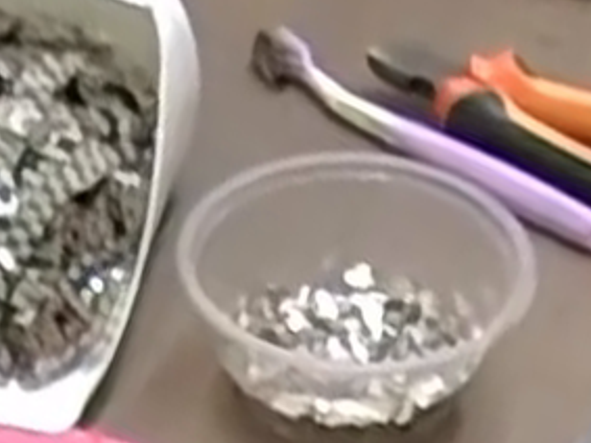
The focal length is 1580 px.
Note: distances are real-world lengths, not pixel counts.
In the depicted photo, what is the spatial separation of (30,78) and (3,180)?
41mm

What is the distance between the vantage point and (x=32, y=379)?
19.36 inches

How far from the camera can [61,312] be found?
19.78 inches

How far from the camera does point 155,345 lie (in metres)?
0.522

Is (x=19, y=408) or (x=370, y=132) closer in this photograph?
(x=19, y=408)

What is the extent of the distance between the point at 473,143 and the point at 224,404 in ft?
0.512

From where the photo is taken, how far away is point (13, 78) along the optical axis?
1.769ft

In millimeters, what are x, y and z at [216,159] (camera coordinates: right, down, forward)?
(-34, -27, 684)

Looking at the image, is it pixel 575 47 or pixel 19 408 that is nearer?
pixel 19 408

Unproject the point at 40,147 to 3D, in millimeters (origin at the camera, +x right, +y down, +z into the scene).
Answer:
(-84, -25, 521)

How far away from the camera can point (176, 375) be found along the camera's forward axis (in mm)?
514

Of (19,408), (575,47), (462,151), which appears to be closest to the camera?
(19,408)

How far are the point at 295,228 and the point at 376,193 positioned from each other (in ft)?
0.101

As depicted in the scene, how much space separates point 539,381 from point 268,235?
0.103 m

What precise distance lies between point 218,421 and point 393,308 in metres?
0.070

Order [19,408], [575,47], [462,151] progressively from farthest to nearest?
[575,47] → [462,151] → [19,408]

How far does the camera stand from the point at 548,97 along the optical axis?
0.623 metres

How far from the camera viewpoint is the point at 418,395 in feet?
1.558

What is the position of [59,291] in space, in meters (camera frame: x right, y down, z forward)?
(-0.076, 0.023, 0.507)

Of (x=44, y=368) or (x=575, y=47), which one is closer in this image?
(x=44, y=368)

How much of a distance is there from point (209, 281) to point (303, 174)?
0.049 metres

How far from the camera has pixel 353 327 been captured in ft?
1.699

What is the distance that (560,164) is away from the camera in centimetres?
58.8
